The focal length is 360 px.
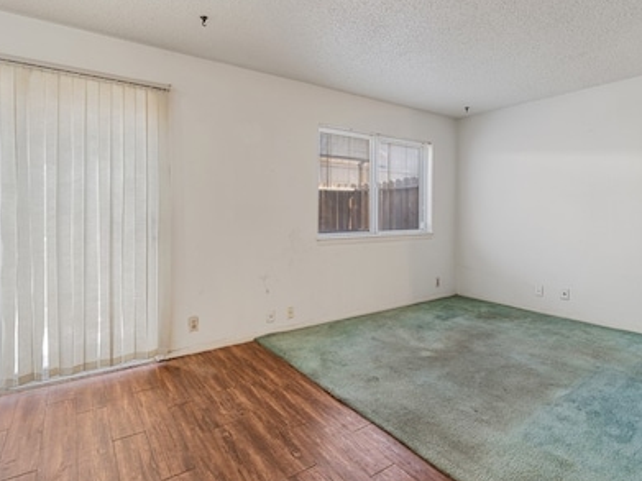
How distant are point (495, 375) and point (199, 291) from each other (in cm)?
244

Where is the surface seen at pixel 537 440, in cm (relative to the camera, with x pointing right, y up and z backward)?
(114, -105, -198)

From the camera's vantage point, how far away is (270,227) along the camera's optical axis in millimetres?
3462

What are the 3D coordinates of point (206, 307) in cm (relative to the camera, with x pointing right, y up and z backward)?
(-101, -57, -315)

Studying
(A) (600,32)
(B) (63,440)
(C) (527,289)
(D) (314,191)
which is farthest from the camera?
(C) (527,289)

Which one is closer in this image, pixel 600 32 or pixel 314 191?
pixel 600 32

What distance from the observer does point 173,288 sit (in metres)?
2.97

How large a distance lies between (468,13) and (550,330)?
3087mm

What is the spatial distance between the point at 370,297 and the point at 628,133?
3094 mm

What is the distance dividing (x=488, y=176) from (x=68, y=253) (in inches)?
183

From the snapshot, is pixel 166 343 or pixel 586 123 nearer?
pixel 166 343

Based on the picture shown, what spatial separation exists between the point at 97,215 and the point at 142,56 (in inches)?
50.7

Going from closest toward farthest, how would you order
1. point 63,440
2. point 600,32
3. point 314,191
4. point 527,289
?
point 63,440 < point 600,32 < point 314,191 < point 527,289

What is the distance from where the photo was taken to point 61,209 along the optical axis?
249cm

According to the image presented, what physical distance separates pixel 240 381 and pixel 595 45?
371 cm

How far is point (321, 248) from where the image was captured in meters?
3.84

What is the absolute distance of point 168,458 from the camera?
183cm

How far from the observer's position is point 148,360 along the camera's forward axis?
291cm

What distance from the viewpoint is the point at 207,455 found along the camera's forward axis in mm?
1856

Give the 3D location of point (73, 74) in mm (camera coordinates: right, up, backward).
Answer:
(-1774, 1194, -2482)

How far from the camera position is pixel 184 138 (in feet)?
9.66

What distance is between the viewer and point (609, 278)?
12.4ft

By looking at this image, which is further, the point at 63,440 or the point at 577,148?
the point at 577,148
